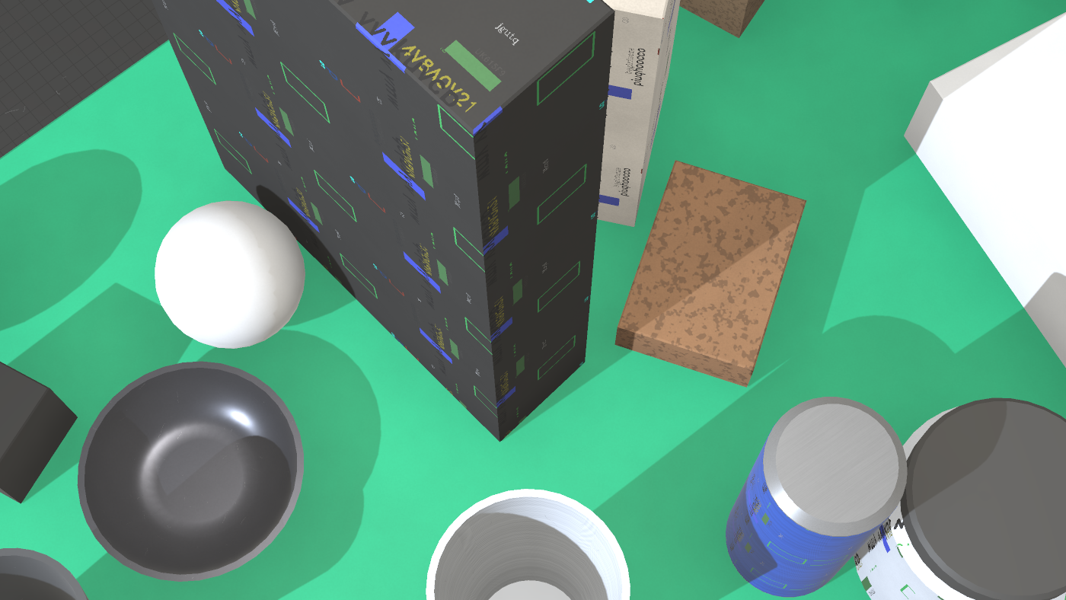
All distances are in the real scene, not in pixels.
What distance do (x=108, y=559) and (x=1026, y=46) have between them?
476 mm

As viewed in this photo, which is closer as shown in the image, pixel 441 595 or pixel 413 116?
pixel 413 116

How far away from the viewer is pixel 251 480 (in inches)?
27.98

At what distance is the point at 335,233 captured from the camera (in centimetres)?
67.1

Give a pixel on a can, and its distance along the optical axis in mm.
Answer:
(815, 495), 575 mm

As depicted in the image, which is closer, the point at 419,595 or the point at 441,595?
the point at 441,595

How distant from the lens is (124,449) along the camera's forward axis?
710mm

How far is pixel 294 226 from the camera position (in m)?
0.73

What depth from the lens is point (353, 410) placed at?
0.73 meters

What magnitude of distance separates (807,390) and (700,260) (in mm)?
78

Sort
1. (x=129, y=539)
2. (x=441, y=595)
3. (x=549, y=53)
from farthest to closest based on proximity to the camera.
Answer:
(x=129, y=539), (x=441, y=595), (x=549, y=53)

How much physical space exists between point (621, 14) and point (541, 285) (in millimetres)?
104

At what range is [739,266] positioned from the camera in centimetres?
72.2

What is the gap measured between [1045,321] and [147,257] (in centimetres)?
42.2

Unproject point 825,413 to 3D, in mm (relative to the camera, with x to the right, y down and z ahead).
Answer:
(108, 42, 585)

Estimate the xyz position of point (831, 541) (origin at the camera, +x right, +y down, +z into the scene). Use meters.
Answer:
(0.110, 0.089, 0.582)

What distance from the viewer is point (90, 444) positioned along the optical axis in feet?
2.28

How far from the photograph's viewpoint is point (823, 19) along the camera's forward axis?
0.80 m
